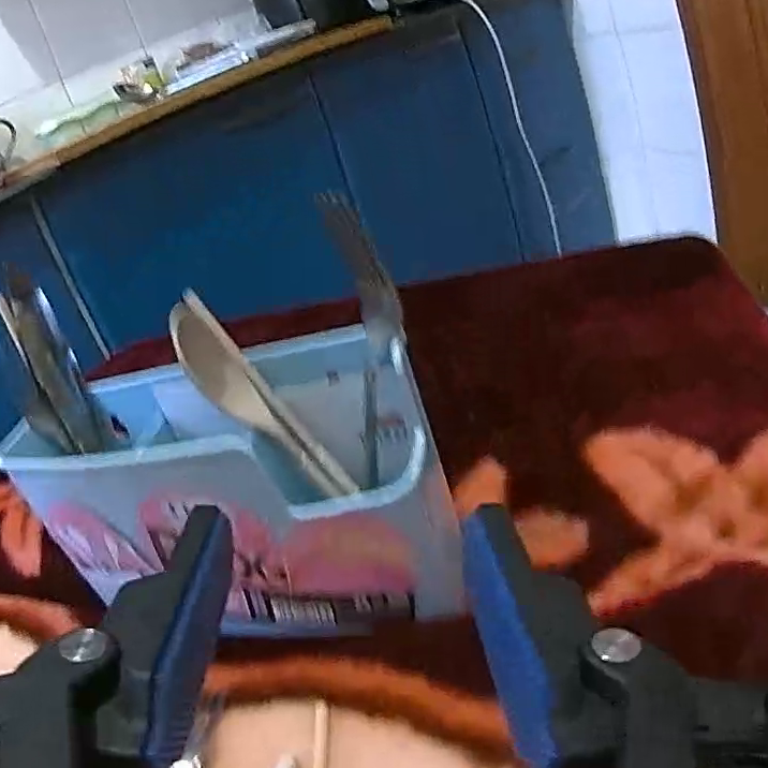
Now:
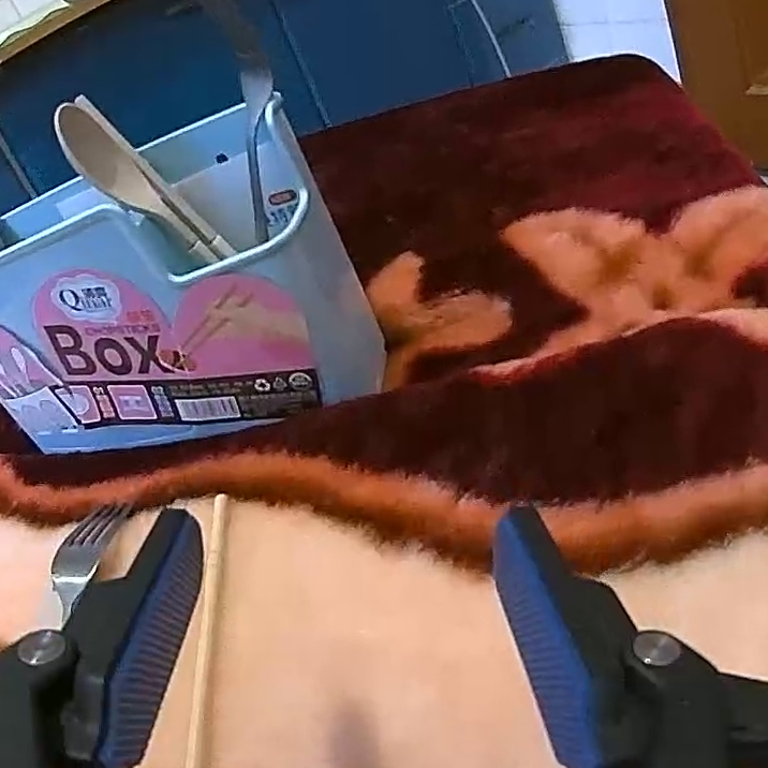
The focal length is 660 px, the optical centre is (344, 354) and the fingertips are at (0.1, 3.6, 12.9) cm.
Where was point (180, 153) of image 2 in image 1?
[290, 365]
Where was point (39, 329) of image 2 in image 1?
[141, 529]
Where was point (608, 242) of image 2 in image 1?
[684, 473]
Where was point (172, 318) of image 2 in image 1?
[282, 540]
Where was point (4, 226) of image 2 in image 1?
[94, 401]
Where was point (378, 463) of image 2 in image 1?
[474, 689]
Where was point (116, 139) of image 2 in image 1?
[227, 346]
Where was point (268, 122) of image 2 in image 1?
[394, 362]
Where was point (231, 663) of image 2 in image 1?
out of view
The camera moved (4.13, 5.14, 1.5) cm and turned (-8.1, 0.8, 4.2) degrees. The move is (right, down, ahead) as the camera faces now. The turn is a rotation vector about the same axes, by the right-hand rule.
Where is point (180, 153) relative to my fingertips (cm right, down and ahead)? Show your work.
Same point in image 1: (290, 365)
Lens distortion: too large to triangulate
Estimated depth ≈ 25.9 cm
Right of the camera ≈ -6.8 cm
Down from the camera ≈ -8.3 cm
Offset = (right, down, depth) − fingertips = (-6.8, -8.3, 25.9) − (0.1, 3.6, 12.9) = (-6.9, -11.9, 13.0) cm
Would closing now pinch that exact spot? no
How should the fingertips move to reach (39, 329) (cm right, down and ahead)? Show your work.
Same point in image 1: (141, 529)
Lens distortion: too large to triangulate
Estimated depth ≈ 25.0 cm
Right of the camera ≈ -12.5 cm
Down from the camera ≈ -1.0 cm
Offset = (right, down, depth) − fingertips = (-12.5, -1.0, 25.0) − (0.1, 3.6, 12.9) = (-12.6, -4.6, 12.1) cm
Would closing now pinch that exact spot? no
